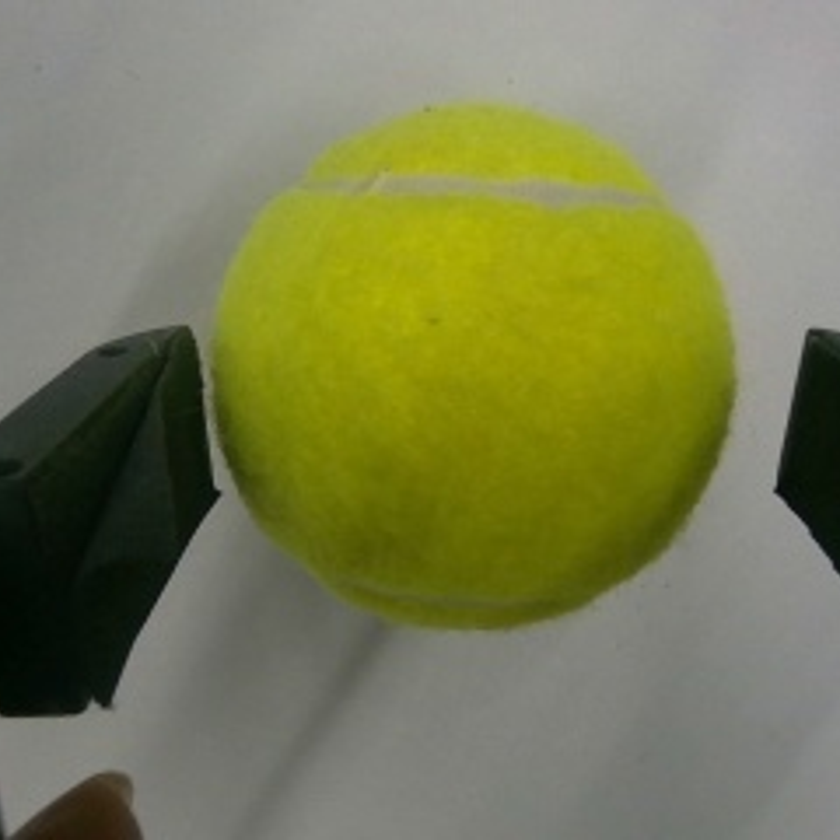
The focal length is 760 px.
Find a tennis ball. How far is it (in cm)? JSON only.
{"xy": [474, 358], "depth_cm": 7.2}
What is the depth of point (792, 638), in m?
0.162
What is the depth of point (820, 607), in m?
0.161
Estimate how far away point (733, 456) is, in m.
0.149
